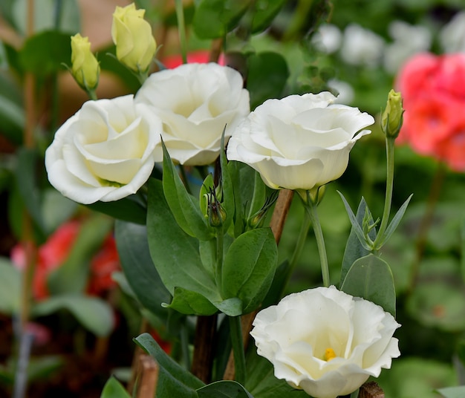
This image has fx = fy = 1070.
point-to-point distance the green stem at (388, 191)–the spot at (220, 211) (inches): 3.0
the green leaf at (175, 249) distance to camera (inches): 21.2
estimated depth of the brown wooden stake at (276, 232) (inches): 21.5
Distance (the brown wooden stake at (276, 232), the green leaf at (175, 249)) (inches): 2.1
depth reading for the green stem at (388, 191) (inches): 18.8
